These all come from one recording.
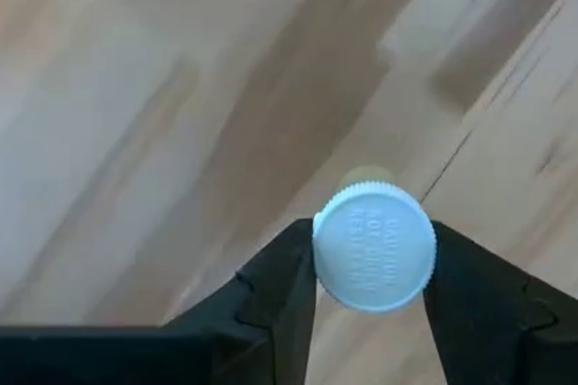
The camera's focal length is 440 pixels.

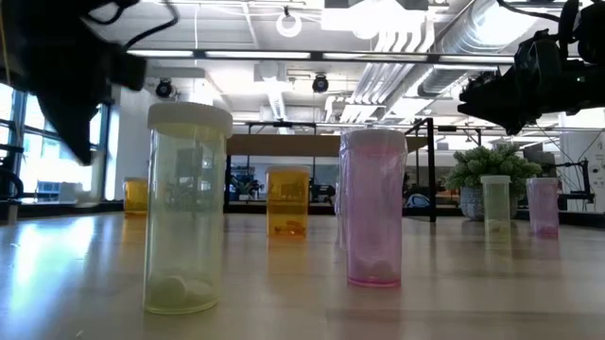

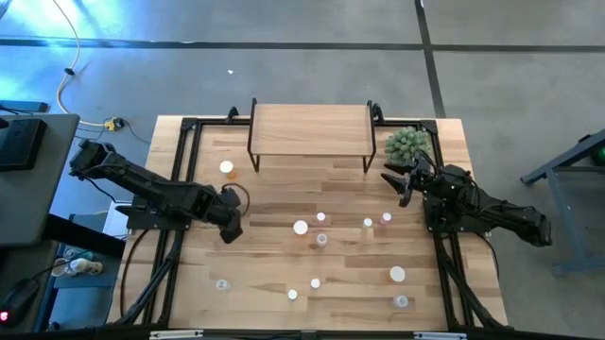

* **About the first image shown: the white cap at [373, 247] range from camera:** 9.2 cm
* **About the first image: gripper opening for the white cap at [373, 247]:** 2.7 cm
